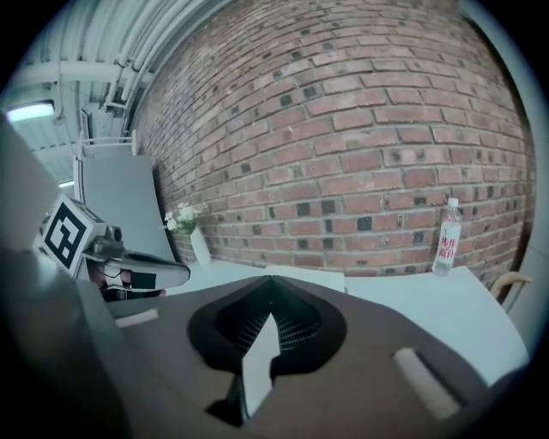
Could you estimate how far the spot at pixel (207, 272) is from the camera? 0.552 m.
What's the length of the vector from the spot at pixel (341, 152) to the spot at pixel (207, 272)? 0.717 m.
How far from the spot at pixel (218, 222) is the spot at pixel (296, 185)? 0.406 m.
the spot at pixel (218, 222) further than 0.32 m from cam
Answer yes or no. Yes.
How far does the camera sit from the spot at pixel (291, 101)? 0.322 m.
Tell me the distance between the spot at pixel (349, 169) and the spot at pixel (341, 238). 0.205 m.
How far off is the spot at pixel (341, 238) from whoever took this picture? 0.367 m.
